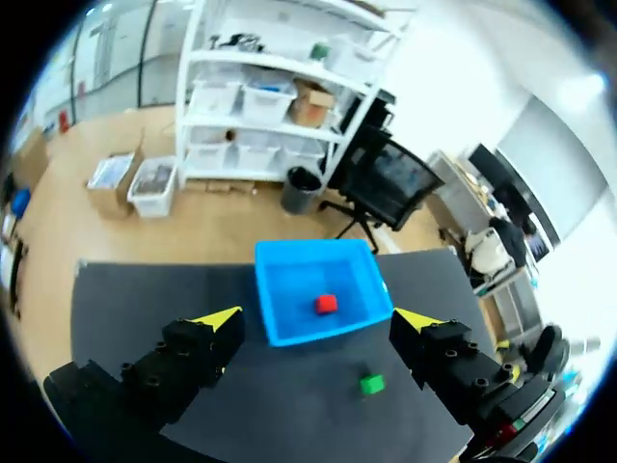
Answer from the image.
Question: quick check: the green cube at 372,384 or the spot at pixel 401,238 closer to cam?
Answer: Looks like the green cube at 372,384.

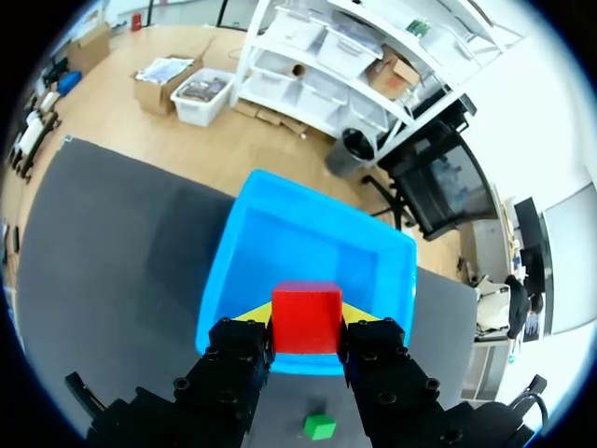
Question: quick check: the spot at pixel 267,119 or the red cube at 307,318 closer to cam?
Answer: Looks like the red cube at 307,318.

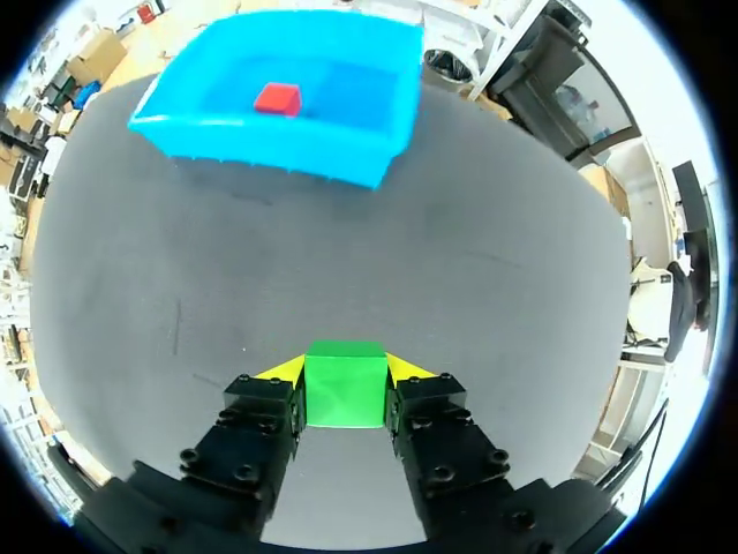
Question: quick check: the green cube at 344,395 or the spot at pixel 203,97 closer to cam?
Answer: Looks like the green cube at 344,395.

